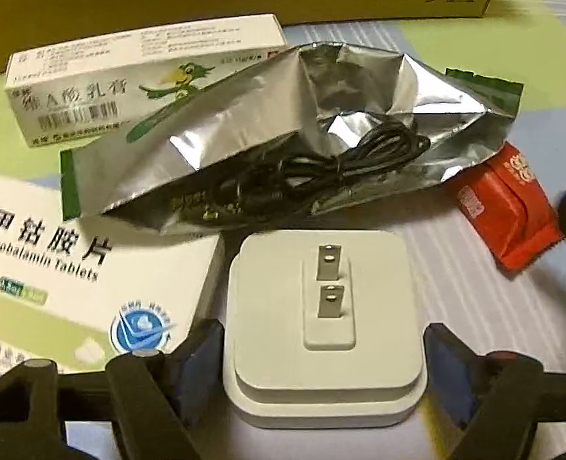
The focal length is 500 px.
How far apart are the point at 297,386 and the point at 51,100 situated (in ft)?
0.520

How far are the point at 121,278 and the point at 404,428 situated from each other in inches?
4.24

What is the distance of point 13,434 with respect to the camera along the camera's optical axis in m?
0.065

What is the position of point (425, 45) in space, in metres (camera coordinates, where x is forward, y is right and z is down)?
(0.278, 0.085, -0.112)

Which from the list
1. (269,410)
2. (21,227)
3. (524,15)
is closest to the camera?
(269,410)

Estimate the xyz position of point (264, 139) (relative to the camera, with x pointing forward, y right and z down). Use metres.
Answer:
(0.169, -0.007, -0.031)

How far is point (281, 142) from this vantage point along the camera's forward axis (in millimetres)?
171

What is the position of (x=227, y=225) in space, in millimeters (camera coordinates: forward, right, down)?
(166, -19, -1)

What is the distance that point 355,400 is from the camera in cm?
13.3

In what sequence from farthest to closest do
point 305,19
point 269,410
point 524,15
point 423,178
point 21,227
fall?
1. point 524,15
2. point 305,19
3. point 423,178
4. point 21,227
5. point 269,410

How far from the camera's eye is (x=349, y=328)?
138 millimetres

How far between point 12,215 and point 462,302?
0.176 meters

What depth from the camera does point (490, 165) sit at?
0.197 meters

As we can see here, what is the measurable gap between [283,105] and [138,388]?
0.117m

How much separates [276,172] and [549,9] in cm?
30.1

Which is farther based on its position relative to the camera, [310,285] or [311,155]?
[311,155]

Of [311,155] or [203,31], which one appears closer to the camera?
[311,155]

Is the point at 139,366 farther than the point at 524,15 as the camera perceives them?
No

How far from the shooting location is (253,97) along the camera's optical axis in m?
0.173

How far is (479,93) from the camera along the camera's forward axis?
0.608 feet

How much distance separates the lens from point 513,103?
181 mm

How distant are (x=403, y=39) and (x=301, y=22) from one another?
6.2 cm

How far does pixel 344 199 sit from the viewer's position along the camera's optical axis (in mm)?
182
